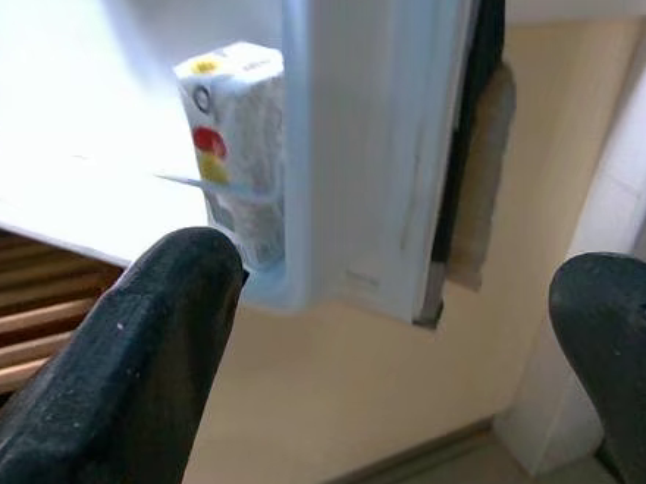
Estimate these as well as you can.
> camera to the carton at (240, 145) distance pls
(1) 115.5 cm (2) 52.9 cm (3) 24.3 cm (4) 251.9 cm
3
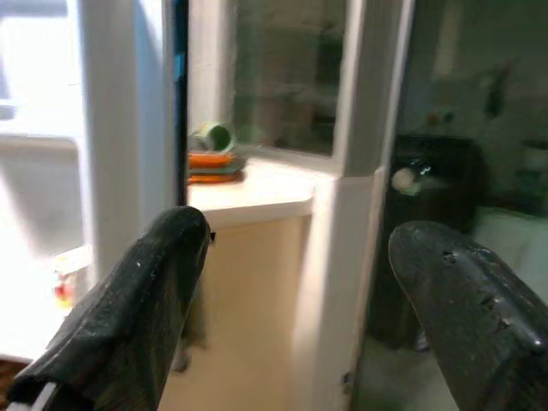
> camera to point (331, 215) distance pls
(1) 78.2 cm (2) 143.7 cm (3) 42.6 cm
1
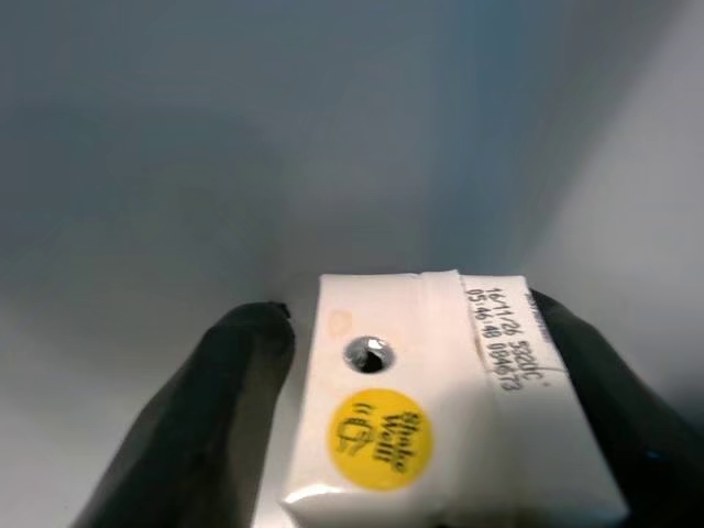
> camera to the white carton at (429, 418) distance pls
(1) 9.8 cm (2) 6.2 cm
2
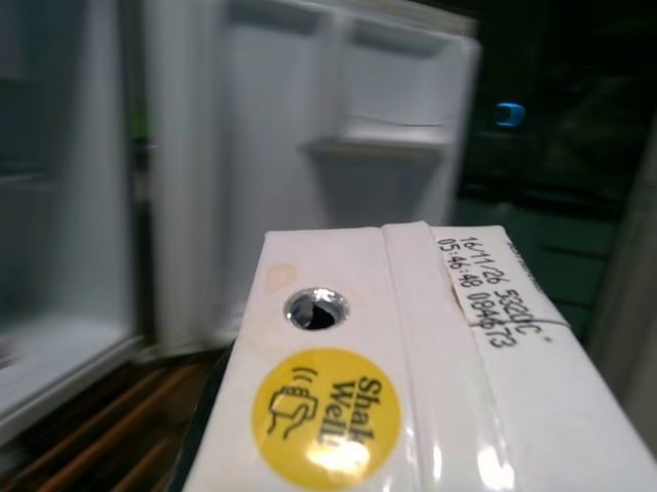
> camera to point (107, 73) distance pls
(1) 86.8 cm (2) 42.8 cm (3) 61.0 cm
2
